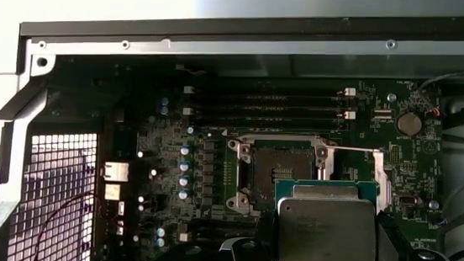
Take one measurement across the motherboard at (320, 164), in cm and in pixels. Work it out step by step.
Physical span ≈ 27.6 cm
Edge pixels: (141, 170), (441, 161)
Span in pixels = √((441 − 141)² + (170 − 161)²) = 300 px
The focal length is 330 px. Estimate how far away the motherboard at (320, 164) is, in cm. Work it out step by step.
Distance = focal length × physical span ÷ span in pixels = 330 × 27.6 ÷ 300 = 30.4 cm
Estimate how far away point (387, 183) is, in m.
0.243
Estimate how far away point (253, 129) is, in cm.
31.3
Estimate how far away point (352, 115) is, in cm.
28.6
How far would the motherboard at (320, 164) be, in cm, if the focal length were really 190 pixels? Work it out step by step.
Distance = focal length × physical span ÷ span in pixels = 190 × 27.6 ÷ 300 = 17.5 cm
